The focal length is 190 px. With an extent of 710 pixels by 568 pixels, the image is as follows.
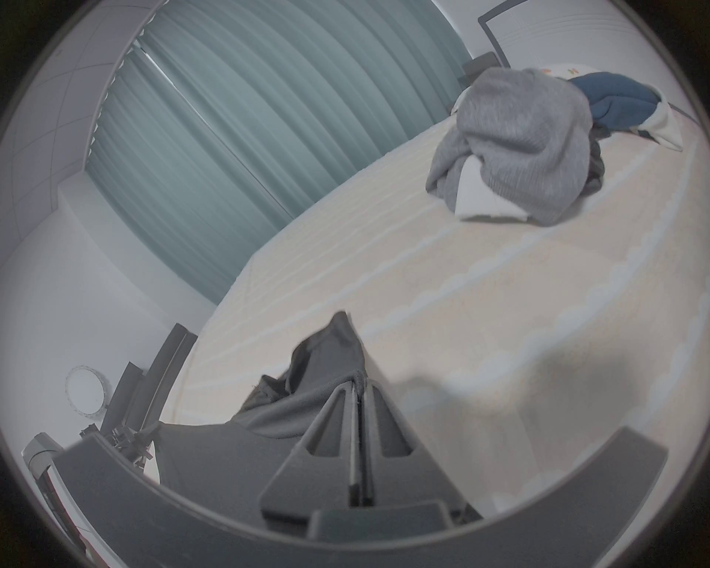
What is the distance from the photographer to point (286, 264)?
533 mm

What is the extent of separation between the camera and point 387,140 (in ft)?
3.46

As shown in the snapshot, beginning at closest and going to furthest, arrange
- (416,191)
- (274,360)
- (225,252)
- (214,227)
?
(274,360)
(416,191)
(214,227)
(225,252)

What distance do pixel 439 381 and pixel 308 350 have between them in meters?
0.14

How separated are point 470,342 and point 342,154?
134.2cm

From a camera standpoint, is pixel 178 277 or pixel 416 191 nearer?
pixel 416 191

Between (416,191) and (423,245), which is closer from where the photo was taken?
(423,245)

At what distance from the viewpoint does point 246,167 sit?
3.719 ft

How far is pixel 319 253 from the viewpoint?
41.8cm

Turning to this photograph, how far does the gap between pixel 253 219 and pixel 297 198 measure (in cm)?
42.9

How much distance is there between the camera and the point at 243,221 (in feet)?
4.61

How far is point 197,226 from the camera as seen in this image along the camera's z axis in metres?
1.42

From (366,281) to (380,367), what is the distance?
11.4 cm

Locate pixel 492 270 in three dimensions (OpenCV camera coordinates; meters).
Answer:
(0.116, -0.012, 0.141)

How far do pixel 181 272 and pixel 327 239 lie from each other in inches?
92.16

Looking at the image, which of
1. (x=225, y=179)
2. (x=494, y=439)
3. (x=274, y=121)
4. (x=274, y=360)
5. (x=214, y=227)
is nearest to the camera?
(x=494, y=439)

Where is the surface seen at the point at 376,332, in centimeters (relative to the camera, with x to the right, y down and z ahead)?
(2.0, 4.6, 17.7)

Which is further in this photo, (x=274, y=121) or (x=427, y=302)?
(x=274, y=121)

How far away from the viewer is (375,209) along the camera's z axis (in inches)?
15.31

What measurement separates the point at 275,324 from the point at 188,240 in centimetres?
196.6

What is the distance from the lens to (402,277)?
0.20 meters

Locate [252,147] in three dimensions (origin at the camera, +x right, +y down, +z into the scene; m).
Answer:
(-0.698, -0.935, 1.047)

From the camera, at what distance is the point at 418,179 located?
0.36m
